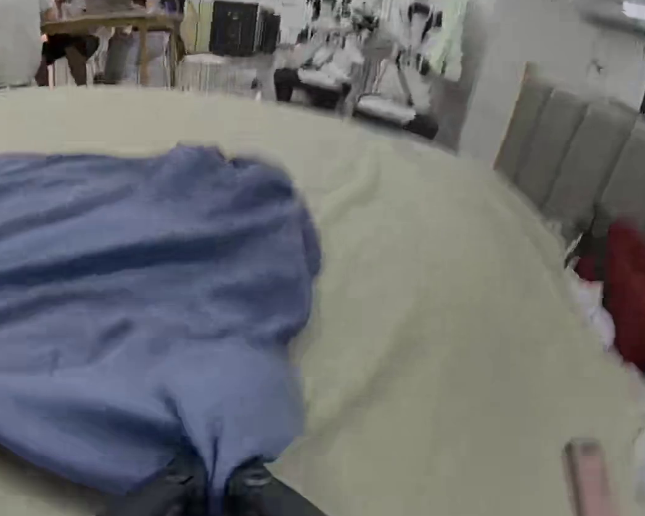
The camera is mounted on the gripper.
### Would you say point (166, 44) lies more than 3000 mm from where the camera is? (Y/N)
N.

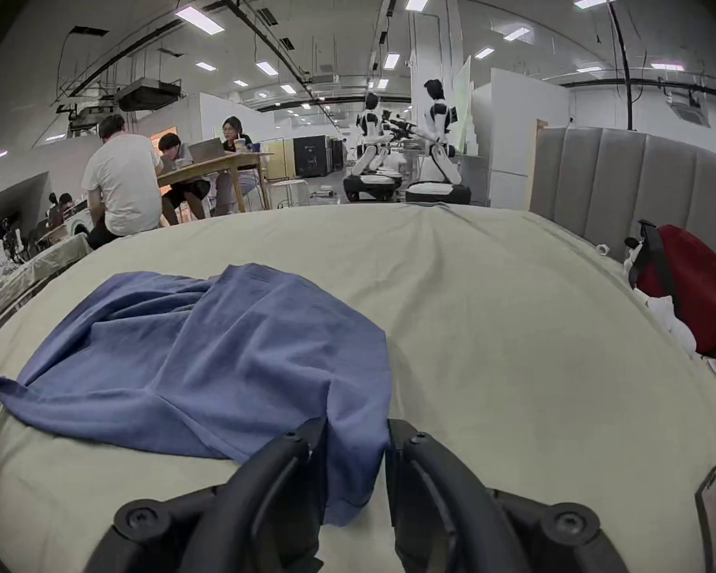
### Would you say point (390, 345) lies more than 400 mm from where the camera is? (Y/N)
N.

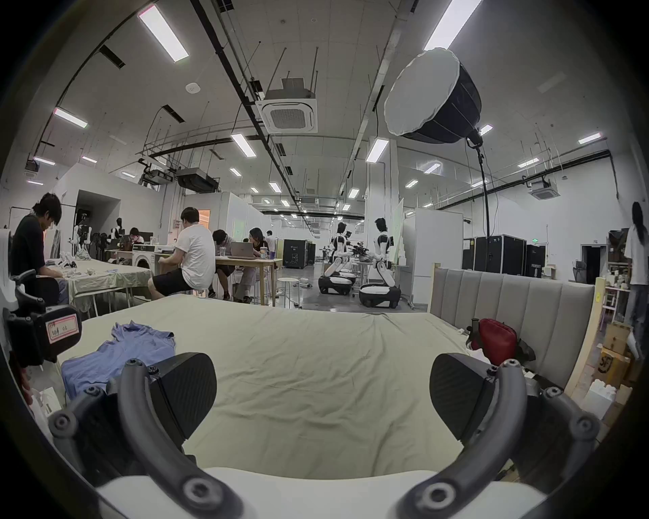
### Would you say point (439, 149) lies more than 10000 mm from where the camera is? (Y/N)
N.

